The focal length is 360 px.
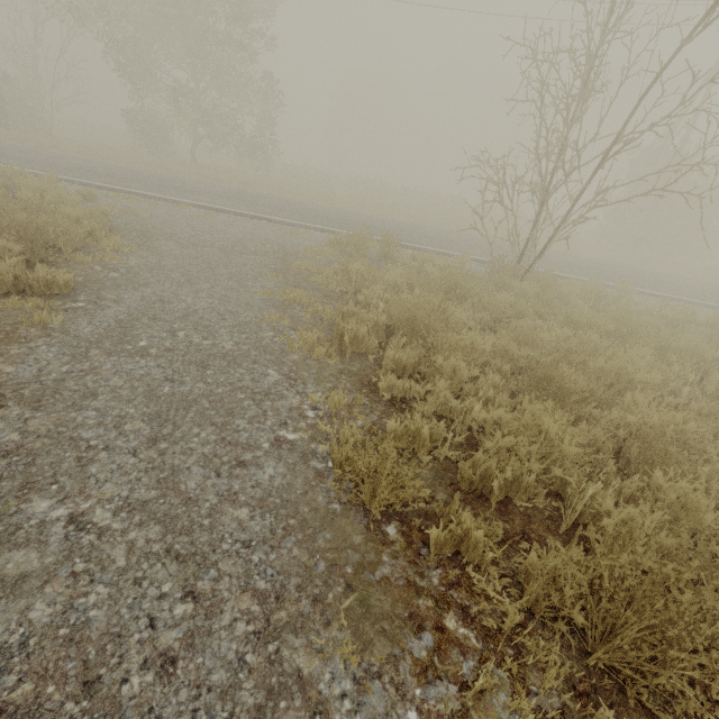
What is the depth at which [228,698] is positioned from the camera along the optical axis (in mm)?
1633

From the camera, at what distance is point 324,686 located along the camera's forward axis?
173 cm

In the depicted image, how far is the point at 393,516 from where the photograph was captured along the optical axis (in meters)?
2.67

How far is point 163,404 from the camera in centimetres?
330

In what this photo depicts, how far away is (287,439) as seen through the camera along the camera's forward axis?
3.18 metres

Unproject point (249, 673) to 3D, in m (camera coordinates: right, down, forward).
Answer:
(-0.52, 1.50, 1.72)

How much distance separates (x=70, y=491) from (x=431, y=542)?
2.41 metres

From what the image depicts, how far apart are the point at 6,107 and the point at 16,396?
1217 inches

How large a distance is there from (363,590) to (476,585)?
29.4 inches

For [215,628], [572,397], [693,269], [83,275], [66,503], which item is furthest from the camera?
[693,269]

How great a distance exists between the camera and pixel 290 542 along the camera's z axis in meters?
2.35

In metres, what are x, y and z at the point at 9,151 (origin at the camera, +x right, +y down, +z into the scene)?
(-13.57, -8.08, 13.95)

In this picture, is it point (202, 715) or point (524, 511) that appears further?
point (524, 511)

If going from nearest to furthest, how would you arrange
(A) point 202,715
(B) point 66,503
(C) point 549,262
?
1. (A) point 202,715
2. (B) point 66,503
3. (C) point 549,262

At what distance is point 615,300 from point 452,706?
9.77m

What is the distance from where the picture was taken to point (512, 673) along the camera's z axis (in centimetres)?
191

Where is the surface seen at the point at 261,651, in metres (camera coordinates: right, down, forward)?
(-0.49, 1.47, 1.81)

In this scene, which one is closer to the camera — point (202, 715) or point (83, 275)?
point (202, 715)

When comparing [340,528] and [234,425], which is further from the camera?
[234,425]

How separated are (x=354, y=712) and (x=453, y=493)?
1.61 meters

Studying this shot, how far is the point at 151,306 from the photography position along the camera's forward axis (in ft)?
16.7
